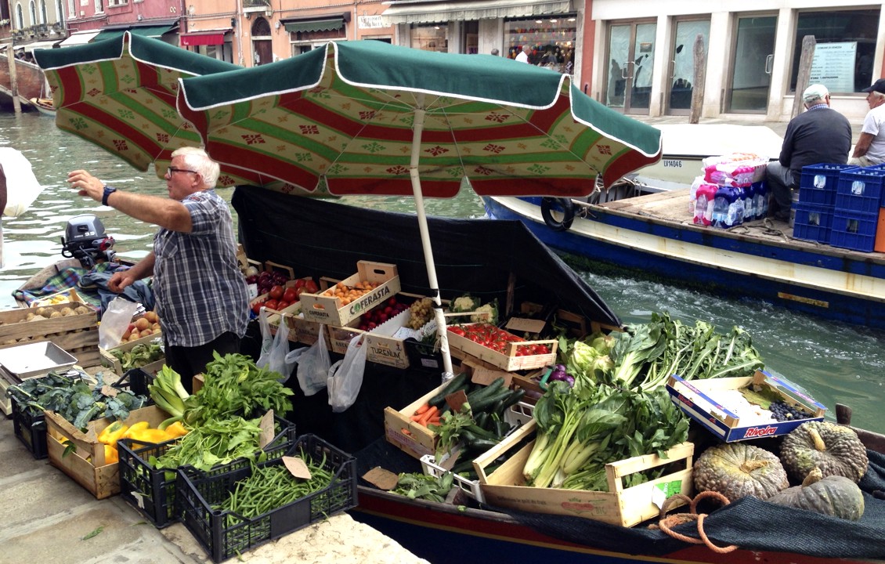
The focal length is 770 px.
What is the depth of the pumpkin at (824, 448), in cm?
342.0
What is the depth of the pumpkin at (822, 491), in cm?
310.5
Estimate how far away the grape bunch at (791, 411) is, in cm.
358.6
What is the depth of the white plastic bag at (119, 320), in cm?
553.5
